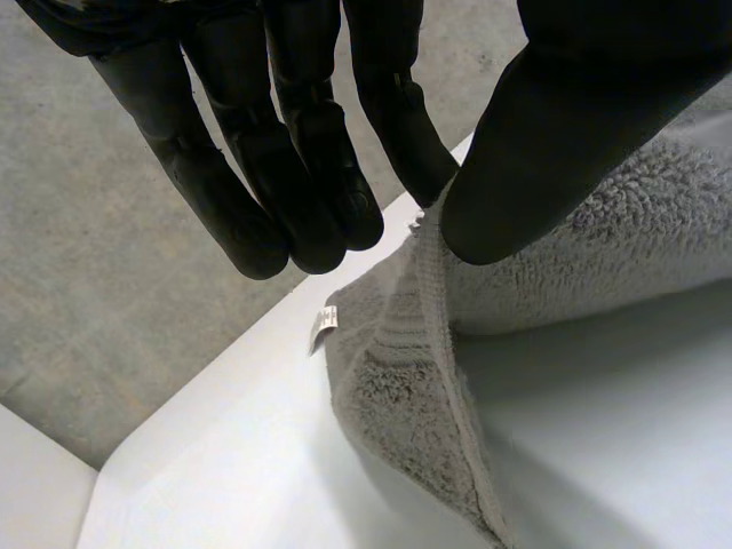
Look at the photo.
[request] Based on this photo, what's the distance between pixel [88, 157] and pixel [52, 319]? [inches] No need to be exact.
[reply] roughly 8 in
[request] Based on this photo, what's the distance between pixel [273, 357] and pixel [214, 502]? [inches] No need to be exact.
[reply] roughly 7 in
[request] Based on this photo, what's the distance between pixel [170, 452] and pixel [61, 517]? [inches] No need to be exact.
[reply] roughly 5 in
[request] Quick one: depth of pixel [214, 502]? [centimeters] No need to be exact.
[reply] It's 33 cm away.
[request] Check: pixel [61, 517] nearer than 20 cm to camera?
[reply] no
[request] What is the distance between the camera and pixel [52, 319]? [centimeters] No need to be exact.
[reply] Close to 52 cm.
